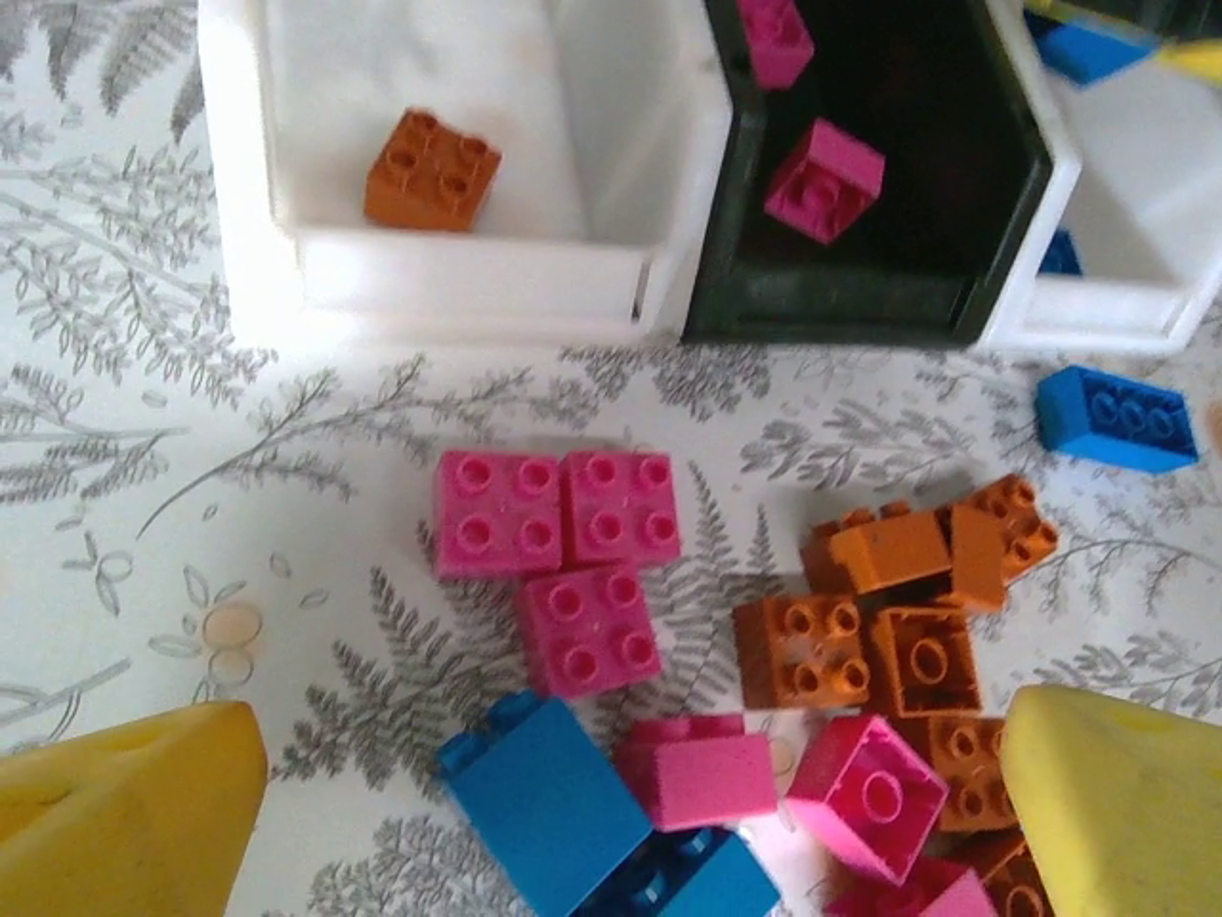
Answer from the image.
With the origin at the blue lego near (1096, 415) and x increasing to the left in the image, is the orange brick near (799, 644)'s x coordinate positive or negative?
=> positive
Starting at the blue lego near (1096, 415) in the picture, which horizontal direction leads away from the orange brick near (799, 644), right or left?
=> right
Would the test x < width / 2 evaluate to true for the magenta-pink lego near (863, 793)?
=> no
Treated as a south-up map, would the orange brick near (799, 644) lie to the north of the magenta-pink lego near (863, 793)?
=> no
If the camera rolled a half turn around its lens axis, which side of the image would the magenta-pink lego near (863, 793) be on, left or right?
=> left
